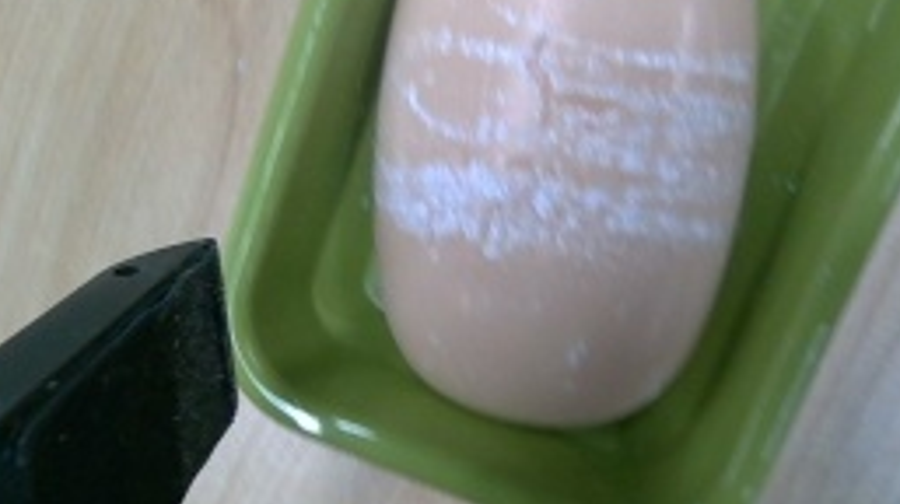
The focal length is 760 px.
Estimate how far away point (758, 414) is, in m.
0.114
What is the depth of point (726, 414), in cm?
12.1
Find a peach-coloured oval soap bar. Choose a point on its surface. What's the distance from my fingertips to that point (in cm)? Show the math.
Where the fingertips would meet: at (589, 269), depth ~ 11.2 cm
Peach-coloured oval soap bar: at (565, 110), depth ~ 10.5 cm
Forward = object depth - fingertip depth = 10.5 - 11.2 = -0.7 cm
Right of the fingertips ~ -0.4 cm
Down from the fingertips ~ -2.2 cm
Straight-line distance = sqrt(forward**2 + right**2 + down**2) = sqrt((-0.7)**2 + (-0.4)**2 + (-2.2)**2) = 2.3 cm
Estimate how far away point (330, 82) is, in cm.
11.9
